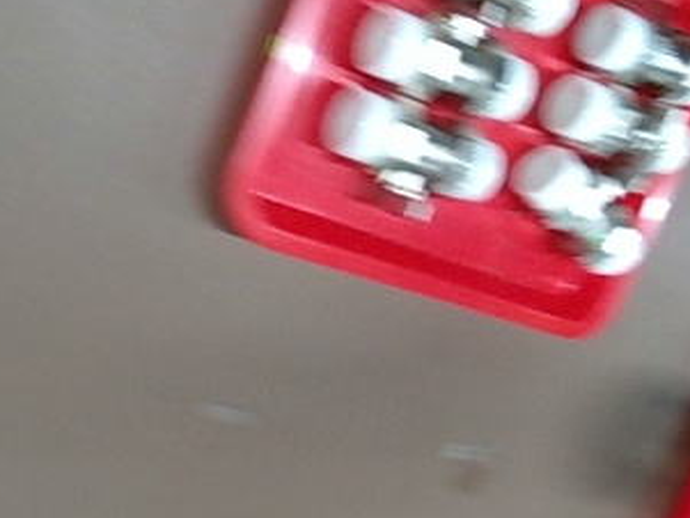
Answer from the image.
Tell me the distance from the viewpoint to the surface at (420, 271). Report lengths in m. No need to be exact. About 0.59 m from the camera.
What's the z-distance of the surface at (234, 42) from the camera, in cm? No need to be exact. Maybe 50 cm.
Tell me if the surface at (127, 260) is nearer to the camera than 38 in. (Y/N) Y
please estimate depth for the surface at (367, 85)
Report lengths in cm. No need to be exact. Roughly 54 cm from the viewpoint.
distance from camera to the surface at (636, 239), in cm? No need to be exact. Maybe 65 cm.
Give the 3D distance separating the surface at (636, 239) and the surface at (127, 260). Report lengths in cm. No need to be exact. About 36 cm apart.
